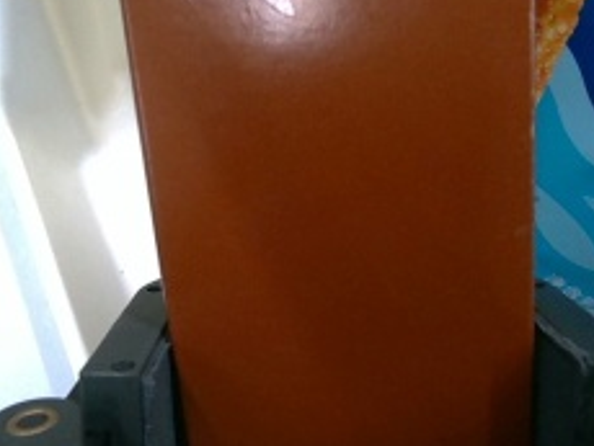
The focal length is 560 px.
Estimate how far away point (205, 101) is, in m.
0.071
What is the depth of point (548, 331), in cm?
7.7
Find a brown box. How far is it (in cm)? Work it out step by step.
Location: (342, 261)
Endpoints: (163, 273), (530, 273)
Span in pixels = 530 - 163 = 367 px
True span ≈ 4.9 cm
Distance = focal length × true span / span in pixels = 560 × 4.9 / 367 = 7.5 cm
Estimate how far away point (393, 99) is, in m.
0.070
